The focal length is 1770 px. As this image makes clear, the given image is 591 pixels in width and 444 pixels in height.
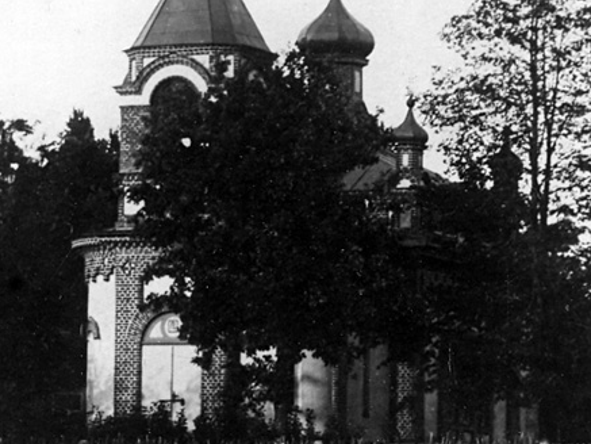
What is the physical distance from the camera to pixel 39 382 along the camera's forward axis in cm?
5290

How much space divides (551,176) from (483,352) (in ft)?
12.8

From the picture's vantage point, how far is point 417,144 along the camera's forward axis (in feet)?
162

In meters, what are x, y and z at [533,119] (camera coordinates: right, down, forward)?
(4.94, -2.12, 36.91)

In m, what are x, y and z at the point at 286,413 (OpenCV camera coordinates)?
(-0.20, 3.92, 36.32)

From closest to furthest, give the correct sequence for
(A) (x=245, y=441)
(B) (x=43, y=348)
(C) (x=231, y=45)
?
(A) (x=245, y=441) < (C) (x=231, y=45) < (B) (x=43, y=348)

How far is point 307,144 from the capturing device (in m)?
34.9

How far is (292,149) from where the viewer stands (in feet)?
114

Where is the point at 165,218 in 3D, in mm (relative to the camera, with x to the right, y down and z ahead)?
(-2594, -67, 35243)

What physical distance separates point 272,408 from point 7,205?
54.5ft

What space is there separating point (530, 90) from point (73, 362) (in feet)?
73.0

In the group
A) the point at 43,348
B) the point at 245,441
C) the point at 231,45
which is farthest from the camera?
the point at 43,348

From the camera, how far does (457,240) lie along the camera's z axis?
131 ft

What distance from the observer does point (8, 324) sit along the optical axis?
51.7 metres

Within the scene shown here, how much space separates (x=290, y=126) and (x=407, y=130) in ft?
46.5

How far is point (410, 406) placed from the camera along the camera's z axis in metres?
46.7

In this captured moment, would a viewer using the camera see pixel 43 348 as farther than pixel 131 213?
Yes

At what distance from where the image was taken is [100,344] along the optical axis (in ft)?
146

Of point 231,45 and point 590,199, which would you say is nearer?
point 590,199

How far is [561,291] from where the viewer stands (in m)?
35.6

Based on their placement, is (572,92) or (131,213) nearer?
(572,92)

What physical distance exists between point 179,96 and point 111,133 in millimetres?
26841

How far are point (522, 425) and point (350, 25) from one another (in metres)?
16.6
